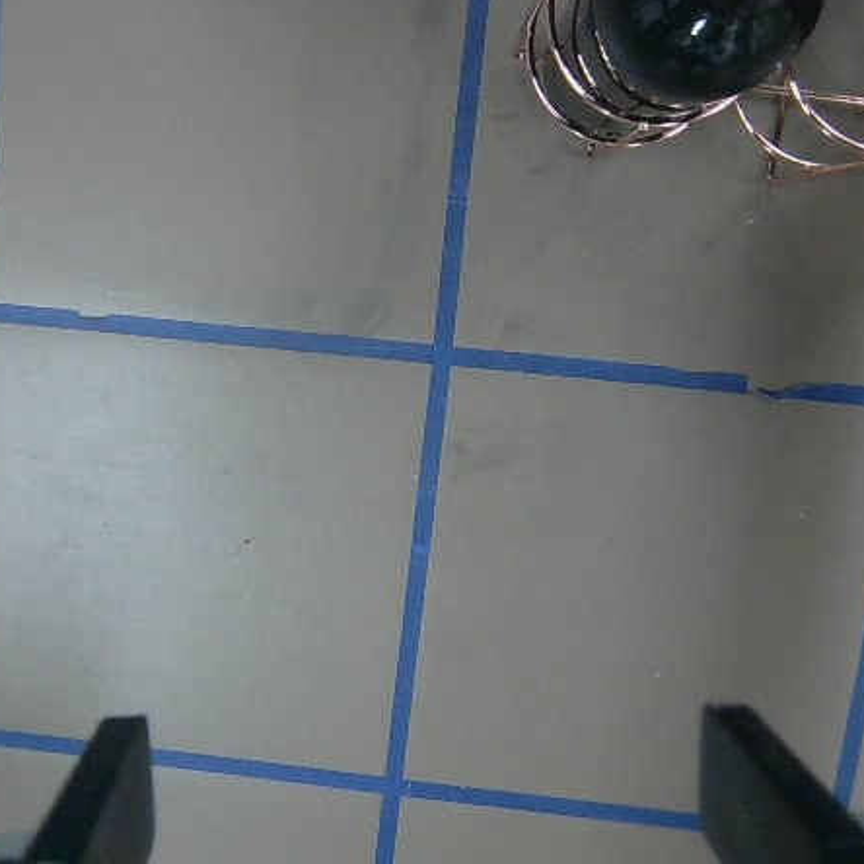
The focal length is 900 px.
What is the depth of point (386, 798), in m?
0.495
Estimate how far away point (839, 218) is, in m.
0.437
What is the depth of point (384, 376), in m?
0.463
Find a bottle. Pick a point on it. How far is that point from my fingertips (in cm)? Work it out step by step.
Where the fingertips would meet: at (420, 729), depth ≈ 16.0 cm
Bottle: at (695, 12), depth ≈ 26.8 cm
Ahead = object depth - fingertip depth = 26.8 - 16.0 = 10.8 cm
Right of the fingertips ≈ 8.9 cm
Down from the fingertips ≈ -17.3 cm
Total distance = √(ahead² + right² + down²) = √(10.8² + 8.9² + (-17.3)²) = 22.3 cm
